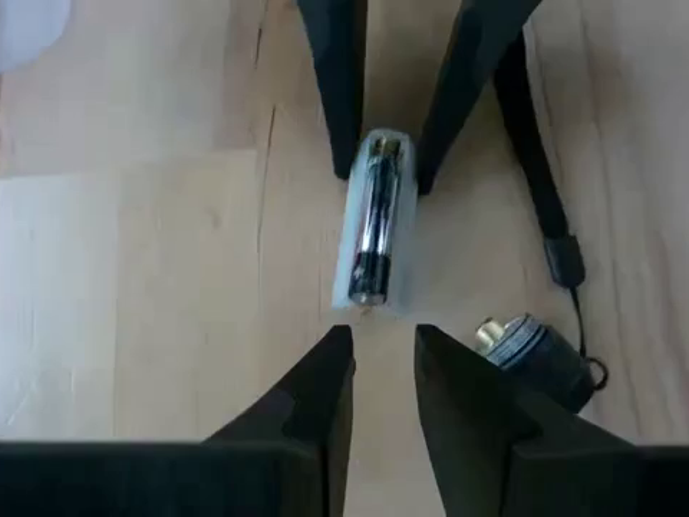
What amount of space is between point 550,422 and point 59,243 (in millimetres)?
151

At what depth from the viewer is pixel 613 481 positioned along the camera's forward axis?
3.8 centimetres

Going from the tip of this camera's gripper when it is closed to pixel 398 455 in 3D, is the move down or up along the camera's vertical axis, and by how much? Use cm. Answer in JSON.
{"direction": "down", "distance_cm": 3.5}

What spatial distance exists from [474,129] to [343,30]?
54 mm

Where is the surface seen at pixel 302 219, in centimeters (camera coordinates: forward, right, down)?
(14.7, -1.3, -1.2)

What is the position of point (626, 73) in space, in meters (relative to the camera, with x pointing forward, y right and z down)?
(0.152, 0.092, -0.060)

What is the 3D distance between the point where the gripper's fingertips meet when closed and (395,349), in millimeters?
29

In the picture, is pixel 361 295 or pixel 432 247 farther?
pixel 432 247

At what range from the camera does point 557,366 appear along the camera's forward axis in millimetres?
109

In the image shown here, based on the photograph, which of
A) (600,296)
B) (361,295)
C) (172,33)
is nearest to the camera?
(361,295)

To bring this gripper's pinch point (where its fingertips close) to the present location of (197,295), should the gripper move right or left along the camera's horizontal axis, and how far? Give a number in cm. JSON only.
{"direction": "left", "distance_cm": 5.5}

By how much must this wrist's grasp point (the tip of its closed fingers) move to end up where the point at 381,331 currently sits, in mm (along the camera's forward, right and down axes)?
(29, 2, 1)

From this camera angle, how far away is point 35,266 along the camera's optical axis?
148 millimetres

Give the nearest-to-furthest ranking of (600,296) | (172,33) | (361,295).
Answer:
(361,295) < (600,296) < (172,33)

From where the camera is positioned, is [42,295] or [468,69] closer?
[468,69]

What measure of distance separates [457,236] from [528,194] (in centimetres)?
2.6

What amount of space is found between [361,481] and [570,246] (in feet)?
0.30

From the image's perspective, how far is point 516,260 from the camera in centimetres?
14.2

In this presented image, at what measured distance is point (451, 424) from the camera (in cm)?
7.7

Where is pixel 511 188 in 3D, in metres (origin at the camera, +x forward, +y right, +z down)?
(0.146, 0.052, -0.022)

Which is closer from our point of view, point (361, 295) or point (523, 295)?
point (361, 295)

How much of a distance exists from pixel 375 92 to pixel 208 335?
9.5cm

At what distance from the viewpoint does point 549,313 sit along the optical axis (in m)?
0.14

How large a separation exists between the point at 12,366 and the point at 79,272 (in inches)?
1.38

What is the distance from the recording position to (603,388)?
132 millimetres

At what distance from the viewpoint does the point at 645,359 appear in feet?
0.44

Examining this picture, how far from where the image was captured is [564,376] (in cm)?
10.8
